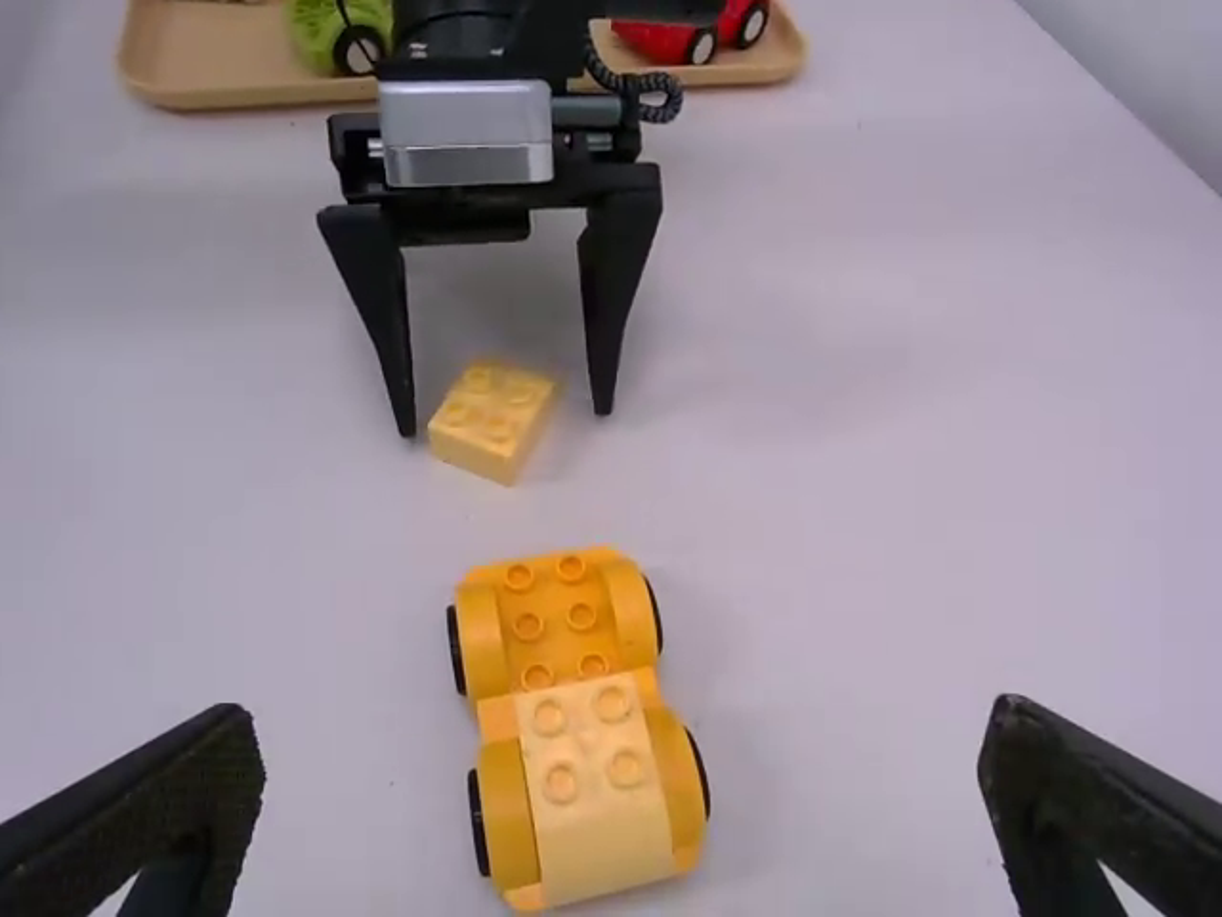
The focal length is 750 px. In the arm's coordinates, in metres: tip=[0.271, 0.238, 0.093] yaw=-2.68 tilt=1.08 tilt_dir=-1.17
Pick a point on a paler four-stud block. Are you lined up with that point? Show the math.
Paler four-stud block: pixel (594, 831)
Where the gripper would land if lowered vertically: (578, 863)
Gap right in the picture ≈ 0.003 m
Gap up in the picture ≈ 0.006 m
Picture right, in the arm's axes = (cos(yaw), sin(yaw)) = (cos(-2.68), sin(-2.68)) = (-0.895, -0.445)
Picture up, in the arm's axes = (-sin(yaw), cos(yaw)) = (0.445, -0.895)
Move = gap right × picture right + gap up × picture up = 0.003 × (-0.895, -0.445) + 0.006 × (0.445, -0.895) = (0.000, -0.007) m
New position = tip + move = (0.271, 0.238) + (0.000, -0.007) = (0.271, 0.231) m
Distance to move = √(0.000² + (-0.007)²) = 0.007 m
Lined up (within 0.02 m)? 0.007 < 0.02, so yes
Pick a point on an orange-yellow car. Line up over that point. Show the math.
Orange-yellow car: pixel (560, 623)
Where the gripper would land if lowered vertically: (578, 863)
Gap right in the picture ≈ -0.006 m
Gap up in the picture ≈ 0.064 m
Picture right, in the arm's axes = (cos(yaw), sin(yaw)) = (cos(-2.68), sin(-2.68)) = (-0.895, -0.445)
Picture up, in the arm's axes = (-sin(yaw), cos(yaw)) = (0.445, -0.895)
Move = gap right × picture right + gap up × picture up = -0.006 × (-0.895, -0.445) + 0.064 × (0.445, -0.895) = (0.034, -0.055) m
New position = tip + move = (0.271, 0.238) + (0.034, -0.055) = (0.305, 0.183) m
Distance to move = √(0.034² + (-0.055)²) = 0.065 m
Lined up to begin with (within 0.02 m)? 0.065 ≥ 0.02, so no
